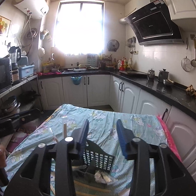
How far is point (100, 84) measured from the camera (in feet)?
5.200

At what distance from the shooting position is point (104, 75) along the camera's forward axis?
5.057 ft

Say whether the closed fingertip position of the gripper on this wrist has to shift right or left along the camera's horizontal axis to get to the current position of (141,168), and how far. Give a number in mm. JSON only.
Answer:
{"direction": "right", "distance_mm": 21}

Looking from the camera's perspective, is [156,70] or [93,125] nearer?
[93,125]

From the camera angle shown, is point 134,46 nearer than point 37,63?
No

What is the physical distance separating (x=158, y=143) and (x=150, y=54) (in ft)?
4.599

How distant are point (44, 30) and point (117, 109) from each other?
209.6 centimetres

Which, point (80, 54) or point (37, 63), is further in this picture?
point (80, 54)

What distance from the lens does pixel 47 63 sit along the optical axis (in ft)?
5.353

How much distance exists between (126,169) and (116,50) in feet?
7.062

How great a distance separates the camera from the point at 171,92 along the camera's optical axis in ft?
1.944

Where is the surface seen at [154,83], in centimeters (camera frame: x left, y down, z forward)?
(-58.3, -15.3, 83.3)

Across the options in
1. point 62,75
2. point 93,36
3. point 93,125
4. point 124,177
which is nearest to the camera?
point 124,177

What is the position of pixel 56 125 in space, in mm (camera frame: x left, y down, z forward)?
(255, 165, 510)

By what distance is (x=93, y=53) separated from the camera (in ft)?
6.196

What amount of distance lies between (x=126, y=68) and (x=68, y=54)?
1.270m

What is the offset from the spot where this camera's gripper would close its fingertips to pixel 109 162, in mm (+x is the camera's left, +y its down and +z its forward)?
(-25, 163, 105)

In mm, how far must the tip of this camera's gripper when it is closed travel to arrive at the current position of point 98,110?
548

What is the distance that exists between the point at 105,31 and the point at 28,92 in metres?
1.995

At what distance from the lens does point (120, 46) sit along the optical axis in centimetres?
187.9

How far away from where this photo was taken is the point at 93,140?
415mm

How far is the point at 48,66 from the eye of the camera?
1.623m

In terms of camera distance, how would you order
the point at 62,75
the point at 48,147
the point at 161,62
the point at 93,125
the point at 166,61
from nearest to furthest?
the point at 48,147
the point at 93,125
the point at 166,61
the point at 161,62
the point at 62,75

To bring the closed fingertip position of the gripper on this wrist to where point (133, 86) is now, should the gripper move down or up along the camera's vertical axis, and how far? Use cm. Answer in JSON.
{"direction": "up", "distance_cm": 16.6}

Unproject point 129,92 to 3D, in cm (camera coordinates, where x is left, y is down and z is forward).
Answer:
(-36.5, -6.6, 105.1)

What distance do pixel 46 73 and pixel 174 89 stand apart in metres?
1.782

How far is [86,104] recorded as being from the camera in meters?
1.669
